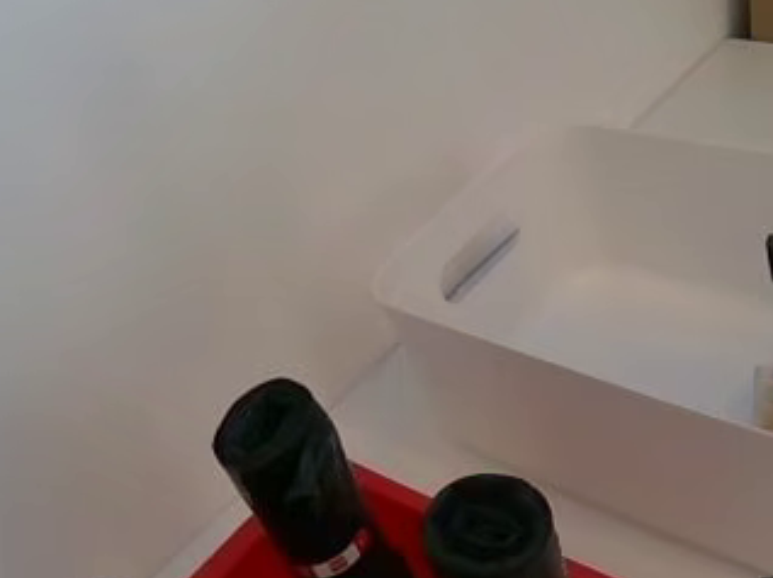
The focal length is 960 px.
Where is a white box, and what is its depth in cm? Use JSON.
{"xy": [587, 309], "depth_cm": 64.1}
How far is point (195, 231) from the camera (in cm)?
50.7
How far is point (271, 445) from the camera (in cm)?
36.9
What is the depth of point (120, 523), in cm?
51.5
